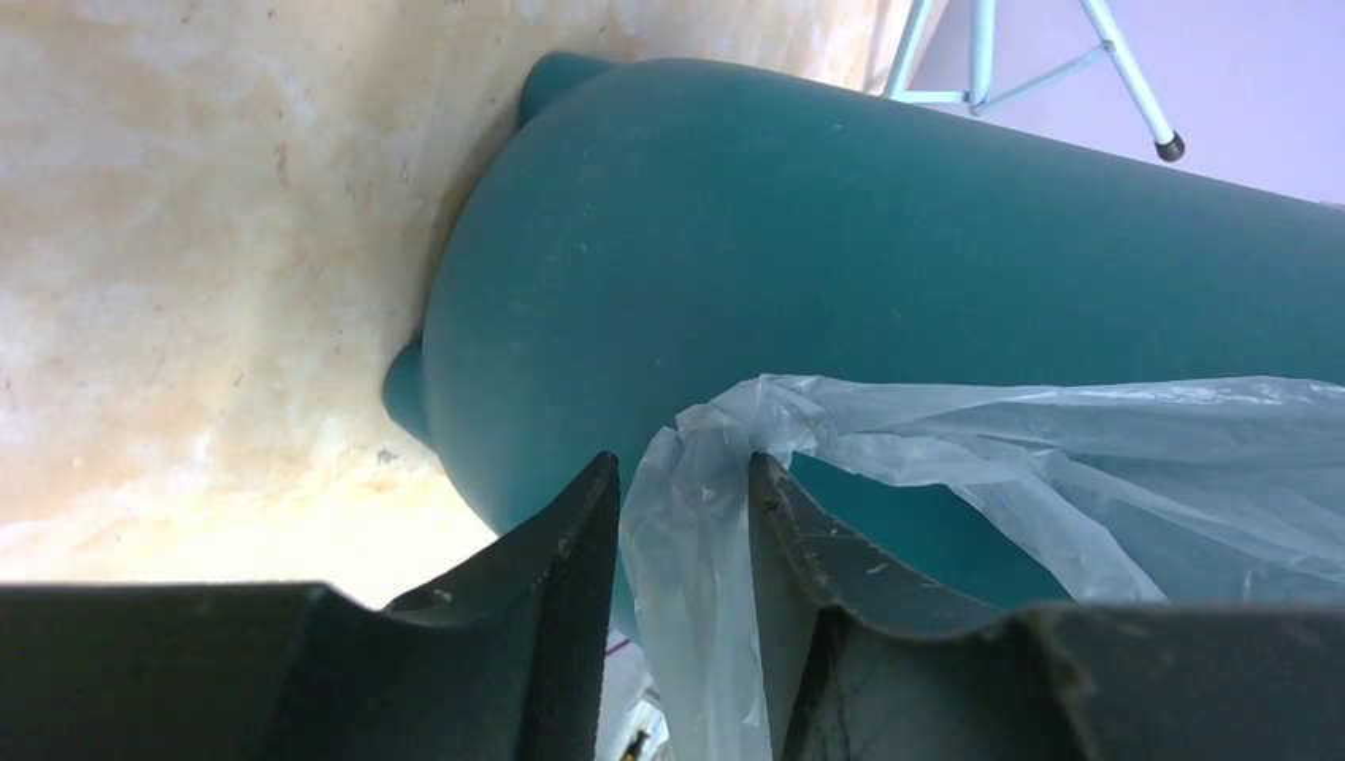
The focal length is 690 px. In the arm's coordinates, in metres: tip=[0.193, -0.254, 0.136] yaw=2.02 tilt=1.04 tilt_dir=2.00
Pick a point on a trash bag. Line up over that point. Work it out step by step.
Trash bag: pixel (1160, 484)
Going straight down, the gripper lands at: (299, 275)
Gap right in the image ≈ 0.036 m
Gap up in the image ≈ 0.015 m (as if seen from straight overhead; perspective puts the point's pixel below the landing spot)
Image right, in the arm's axes = (cos(yaw), sin(yaw)) = (cos(2.02), sin(2.02)) = (-0.434, 0.901)
Image up, in the arm's axes = (-sin(yaw), cos(yaw)) = (-0.901, -0.434)
Move = gap right × image right + gap up × image up = 0.036 × (-0.434, 0.901) + 0.015 × (-0.901, -0.434) = (-0.029, 0.026) m
Target = tip + move = (0.193, -0.254) + (-0.029, 0.026) = (0.164, -0.228) m
Distance to move = √((-0.029)² + 0.026²) = 0.039 m
Lined up before the move (within 0.02 m)? 0.039 ≥ 0.02, so no
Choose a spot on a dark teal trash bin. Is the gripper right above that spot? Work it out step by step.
Dark teal trash bin: pixel (735, 222)
Going straight down, the gripper lands at: (299, 275)
Gap right in the image ≈ 0.058 m
Gap up in the image ≈ 0.021 m
Image right, in the arm's axes = (cos(yaw), sin(yaw)) = (cos(2.02), sin(2.02)) = (-0.434, 0.901)
Image up, in the arm's axes = (-sin(yaw), cos(yaw)) = (-0.901, -0.434)
Move = gap right × image right + gap up × image up = 0.058 × (-0.434, 0.901) + 0.021 × (-0.901, -0.434) = (-0.044, 0.043) m
Target = tip + move = (0.193, -0.254) + (-0.044, 0.043) = (0.149, -0.211) m
Distance to move = √((-0.044)² + 0.043²) = 0.062 m
Lined up (within 0.02 m)? 0.062 ≥ 0.02, so no
